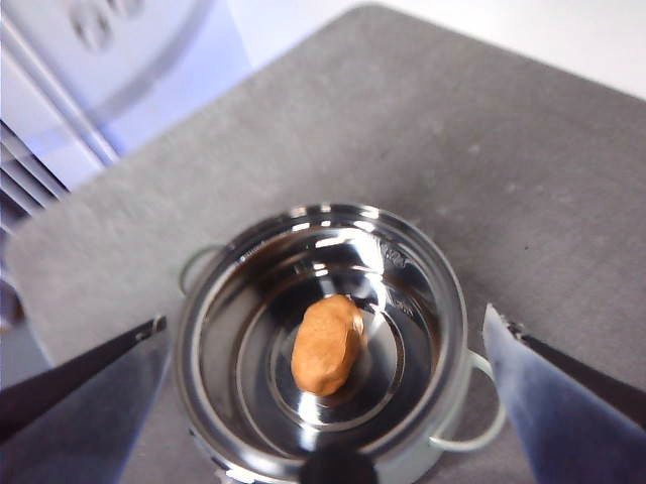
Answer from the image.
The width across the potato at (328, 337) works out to 5.5 cm.
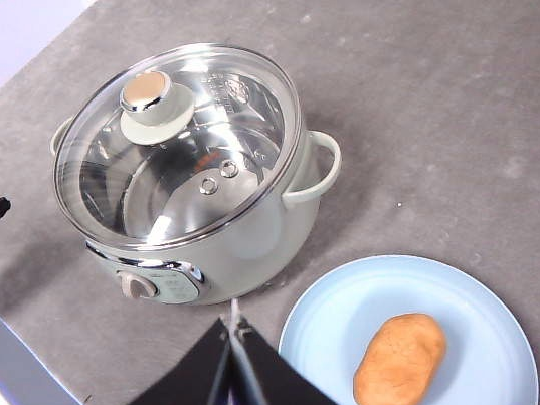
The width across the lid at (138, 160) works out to 23.3 cm.
